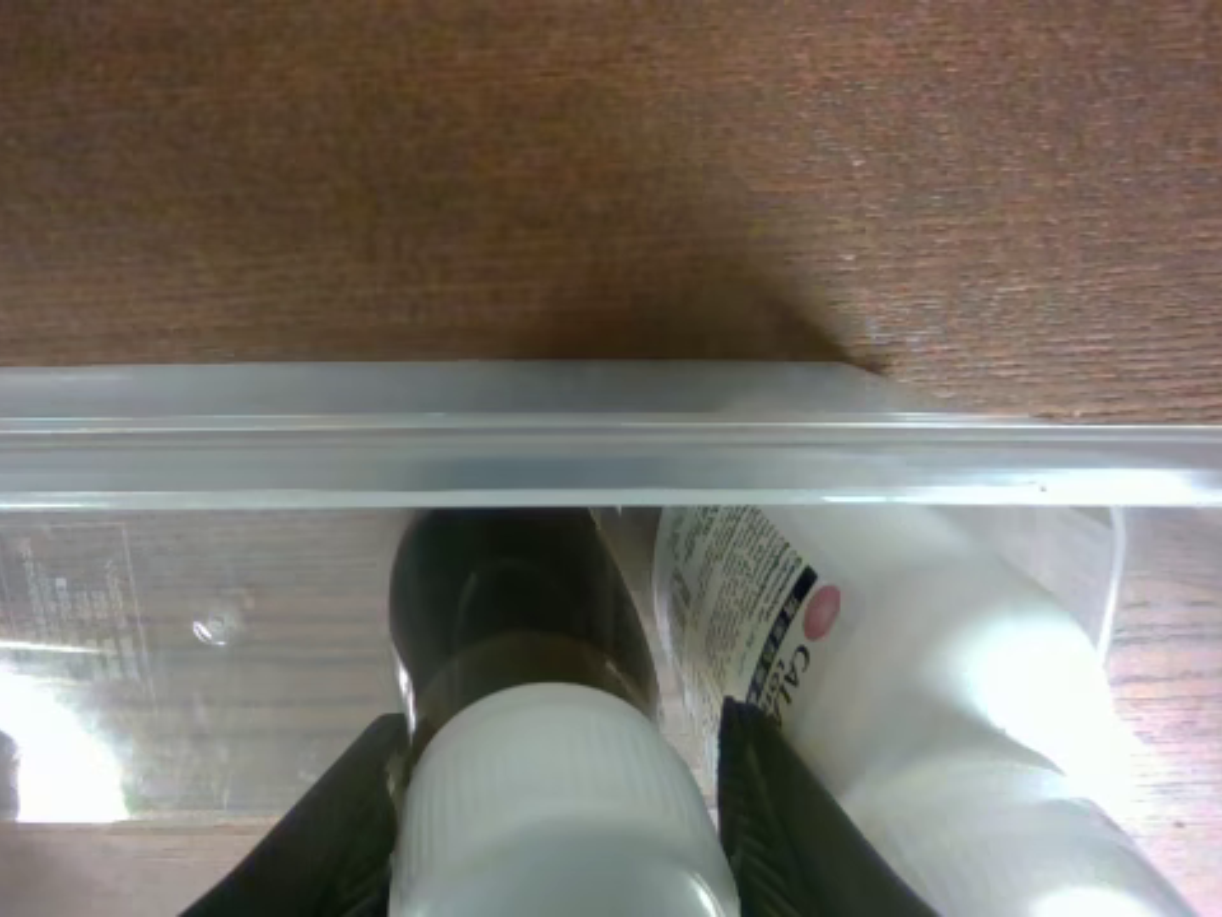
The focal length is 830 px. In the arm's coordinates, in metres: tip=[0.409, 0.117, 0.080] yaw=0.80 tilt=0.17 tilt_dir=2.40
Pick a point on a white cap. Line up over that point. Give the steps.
White cap: pixel (540, 742)
Where the gripper would land: (536, 510)
Offset right in the image ≈ 0.002 m
Offset up in the image ≈ 0.014 m (measured parallel to the ground, though from here the point appears below the landing spot)
Image right, in the arm's axes = (cos(yaw), sin(yaw)) = (cos(0.80), sin(0.80)) = (0.697, 0.717)
Image up, in the arm's axes = (-sin(yaw), cos(yaw)) = (-0.717, 0.697)
Move = offset right · image right + offset up · image up = 0.002 · (0.697, 0.717) + 0.014 · (-0.717, 0.697) = (-0.009, 0.011) m
Goal = tip + move = (0.409, 0.117) + (-0.009, 0.011) = (0.400, 0.128) m
Length of the move = √((-0.009)² + 0.011²) = 0.014 m
Lined up already (within 0.02 m)? 0.014 < 0.02, so yes
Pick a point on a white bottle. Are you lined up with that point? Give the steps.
White bottle: pixel (922, 689)
Where the gripper would land: (536, 510)
Offset right in the image ≈ 0.038 m
Offset up in the image ≈ 0.016 m (measured parallel to the ground, though from here the point appears below the landing spot)
Image right, in the arm's axes = (cos(yaw), sin(yaw)) = (cos(0.80), sin(0.80)) = (0.697, 0.717)
Image up, in the arm's axes = (-sin(yaw), cos(yaw)) = (-0.717, 0.697)
Move = offset right · image right + offset up · image up = 0.038 · (0.697, 0.717) + 0.016 · (-0.717, 0.697) = (0.015, 0.038) m
Goal = tip + move = (0.409, 0.117) + (0.015, 0.038) = (0.424, 0.155) m
Length of the move = √(0.015² + 0.038²) = 0.041 m
Lined up (within 0.02 m)? 0.041 ≥ 0.02, so no
